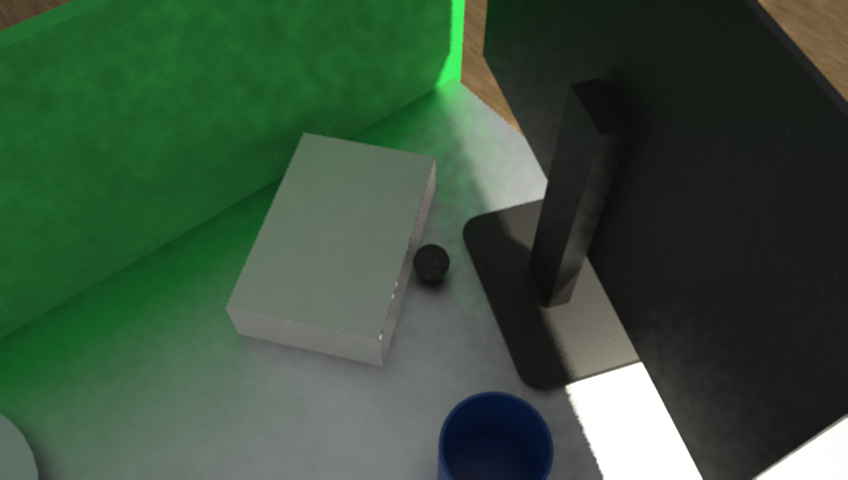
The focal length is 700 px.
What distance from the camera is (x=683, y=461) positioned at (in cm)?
66.0

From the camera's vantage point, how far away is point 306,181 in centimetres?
77.0

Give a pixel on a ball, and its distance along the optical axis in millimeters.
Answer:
(431, 262), 739 millimeters

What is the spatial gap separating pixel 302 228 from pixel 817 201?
502 millimetres

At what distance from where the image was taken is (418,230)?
0.772 m

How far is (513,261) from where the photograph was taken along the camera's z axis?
77.1 centimetres

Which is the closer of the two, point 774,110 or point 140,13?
point 774,110

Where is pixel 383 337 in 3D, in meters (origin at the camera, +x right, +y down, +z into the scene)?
(-0.039, 0.095, 0.680)

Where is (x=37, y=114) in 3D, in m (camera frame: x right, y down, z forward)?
(-0.325, -0.105, 0.589)

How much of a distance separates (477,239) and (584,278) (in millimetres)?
125

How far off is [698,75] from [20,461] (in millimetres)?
654

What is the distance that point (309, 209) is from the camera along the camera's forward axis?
29.49 inches

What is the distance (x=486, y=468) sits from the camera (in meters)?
0.653

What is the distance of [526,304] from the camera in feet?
2.432

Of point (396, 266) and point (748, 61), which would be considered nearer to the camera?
point (748, 61)

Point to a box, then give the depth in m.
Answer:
[336, 249], 0.721 m

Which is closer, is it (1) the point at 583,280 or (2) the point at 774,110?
(2) the point at 774,110

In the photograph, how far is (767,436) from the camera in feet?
1.474

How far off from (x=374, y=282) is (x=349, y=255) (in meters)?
0.042
